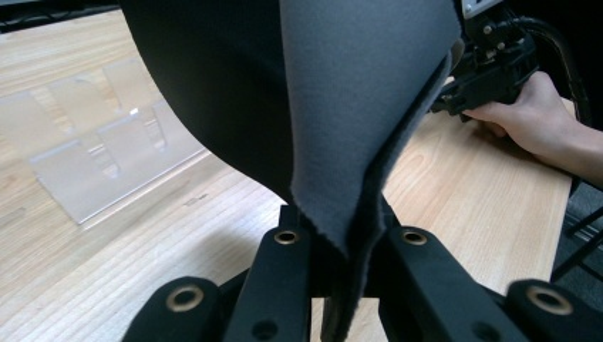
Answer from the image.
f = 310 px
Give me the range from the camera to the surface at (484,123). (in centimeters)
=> Looks like 42.1 cm.
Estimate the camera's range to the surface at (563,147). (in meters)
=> Looks like 0.330 m.
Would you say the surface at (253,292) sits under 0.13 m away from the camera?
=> Yes
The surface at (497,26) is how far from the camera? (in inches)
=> I'd estimate 11.7 in.
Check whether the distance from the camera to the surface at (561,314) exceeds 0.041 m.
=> Yes
